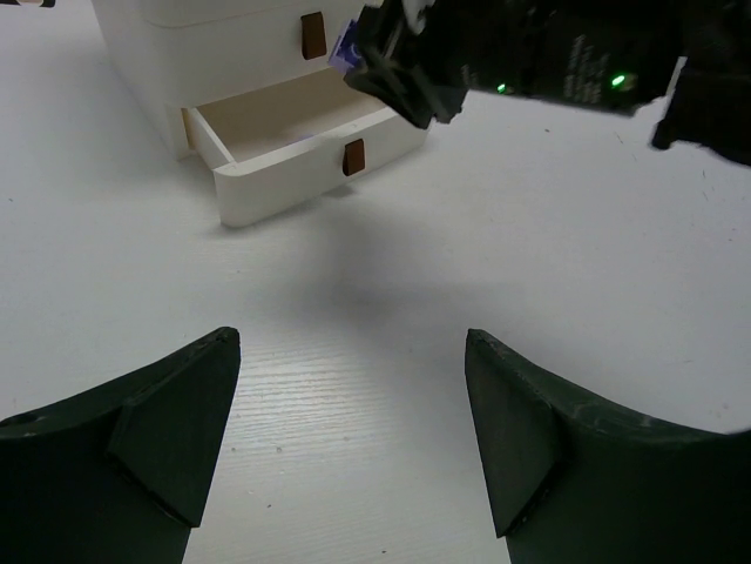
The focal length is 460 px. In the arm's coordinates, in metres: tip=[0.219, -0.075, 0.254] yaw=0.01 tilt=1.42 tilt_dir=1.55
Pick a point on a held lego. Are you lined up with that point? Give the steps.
Held lego: pixel (344, 47)
Spot straight below the gripper: (290, 463)
Gap right in the picture ~ 0.001 m
Gap up in the picture ~ 0.253 m
Picture right, in the arm's axes = (cos(yaw), sin(yaw)) = (cos(0.01), sin(0.01)) = (1.000, 0.010)
Picture up, in the arm's axes = (-sin(yaw), cos(yaw)) = (-0.010, 1.000)
Move = gap right * picture right + gap up * picture up = 0.001 * (1.000, 0.010) + 0.253 * (-0.010, 1.000) = (-0.002, 0.253) m
New position = tip + move = (0.219, -0.075) + (-0.002, 0.253) = (0.217, 0.178) m
Length of the move = sqrt((-0.002)**2 + 0.253**2) = 0.253 m
Lined up (within 0.02 m)? 0.253 >= 0.02, so no
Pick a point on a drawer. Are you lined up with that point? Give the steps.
Drawer: pixel (293, 176)
Spot straight below the gripper: (290, 463)
Gap right in the picture ~ -0.024 m
Gap up in the picture ~ 0.239 m
Picture right, in the arm's axes = (cos(yaw), sin(yaw)) = (cos(0.01), sin(0.01)) = (1.000, 0.010)
Picture up, in the arm's axes = (-sin(yaw), cos(yaw)) = (-0.010, 1.000)
Move = gap right * picture right + gap up * picture up = -0.024 * (1.000, 0.010) + 0.239 * (-0.010, 1.000) = (-0.026, 0.239) m
New position = tip + move = (0.219, -0.075) + (-0.026, 0.239) = (0.193, 0.164) m
Length of the move = sqrt((-0.026)**2 + 0.239**2) = 0.240 m
Lined up (within 0.02 m)? 0.240 >= 0.02, so no
